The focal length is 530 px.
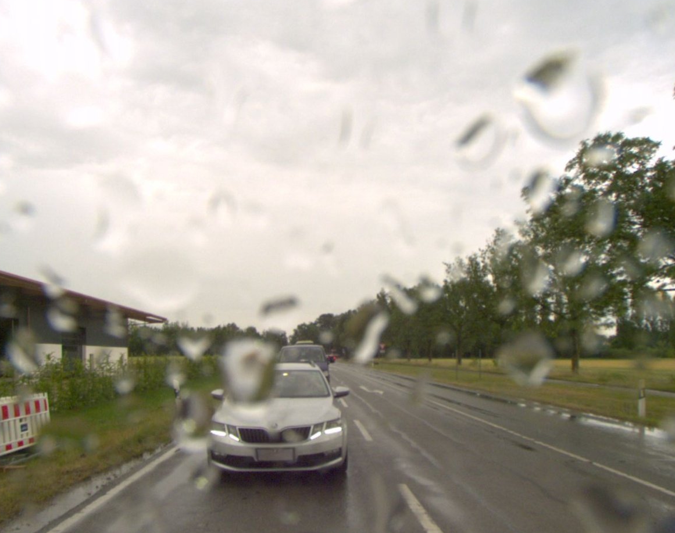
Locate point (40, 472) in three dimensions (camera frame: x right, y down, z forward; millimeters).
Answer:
(-4990, 3413, 8057)

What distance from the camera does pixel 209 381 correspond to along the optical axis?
34.5 m

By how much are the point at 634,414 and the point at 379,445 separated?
33.9 feet

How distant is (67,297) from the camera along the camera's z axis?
4336 centimetres

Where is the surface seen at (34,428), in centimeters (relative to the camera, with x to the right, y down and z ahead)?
(-602, 317, 966)

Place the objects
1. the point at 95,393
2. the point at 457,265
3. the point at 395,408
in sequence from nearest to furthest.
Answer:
the point at 395,408
the point at 95,393
the point at 457,265

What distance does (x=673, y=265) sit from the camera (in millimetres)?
19974

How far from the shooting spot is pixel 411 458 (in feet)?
28.2

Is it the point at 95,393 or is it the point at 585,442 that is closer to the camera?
the point at 585,442

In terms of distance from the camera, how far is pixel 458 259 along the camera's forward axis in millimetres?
49211

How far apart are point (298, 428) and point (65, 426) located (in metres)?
10.4

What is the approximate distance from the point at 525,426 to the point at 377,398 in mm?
8162

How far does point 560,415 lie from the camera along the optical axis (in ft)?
52.4

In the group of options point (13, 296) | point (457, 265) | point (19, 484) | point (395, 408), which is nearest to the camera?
point (19, 484)

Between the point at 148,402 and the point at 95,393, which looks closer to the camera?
the point at 95,393

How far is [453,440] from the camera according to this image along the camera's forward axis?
10.4 m

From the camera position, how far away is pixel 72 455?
934 cm

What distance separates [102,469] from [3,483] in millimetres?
1857

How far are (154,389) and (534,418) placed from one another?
18021mm

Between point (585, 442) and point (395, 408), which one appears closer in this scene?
point (585, 442)

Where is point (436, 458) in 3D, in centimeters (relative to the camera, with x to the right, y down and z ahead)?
(164, 323, 856)

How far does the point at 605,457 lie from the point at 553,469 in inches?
67.8

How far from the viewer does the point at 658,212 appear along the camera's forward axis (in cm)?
2040
